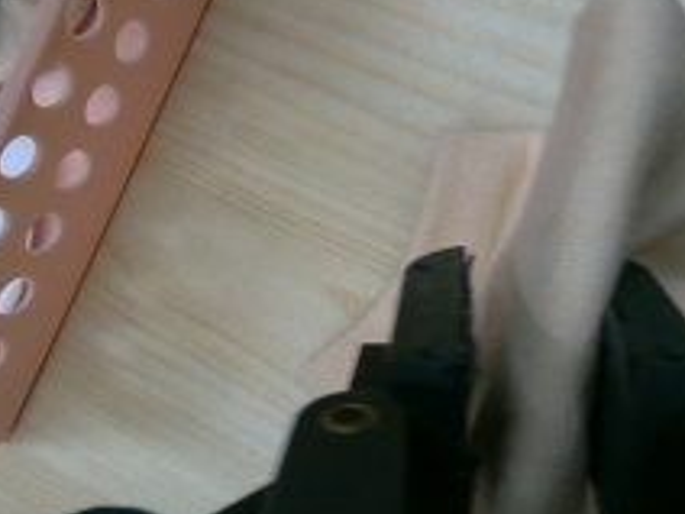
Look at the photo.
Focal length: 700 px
Operator: Please report the distance between the lens and the spot at pixel (260, 214).
1: 3.6 centimeters 2: 37.9 centimeters 3: 7.9 centimeters 4: 17.3 centimeters
Robot: 4
Operator: Determine whether the beige sock at pixel (618, 218) is positioned farther from the camera than the spot at pixel (211, 137).
1: No 2: Yes
Robot: 1
Operator: Need depth of the spot at pixel (198, 470) from the camera.
1: 17.6 centimeters 2: 33.7 centimeters
Robot: 1
Operator: What depth would a depth sensor at the camera report for the spot at pixel (21, 266)?
1: 32.8 centimeters 2: 16.1 centimeters 3: 66.8 centimeters
Robot: 2
Operator: Judging from the image, how far is the beige sock at pixel (618, 218) from the spot at pixel (21, 266)?
1: 12.7 centimeters 2: 30.3 centimeters 3: 19.6 centimeters
Robot: 1
Operator: I'd like the distance from the camera to the spot at pixel (376, 59).
1: 9.1 centimeters 2: 16.6 centimeters
Robot: 2
Operator: Give the depth of the spot at pixel (227, 357) relative to the camera.
1: 9.7 centimeters 2: 17.4 centimeters
Robot: 2
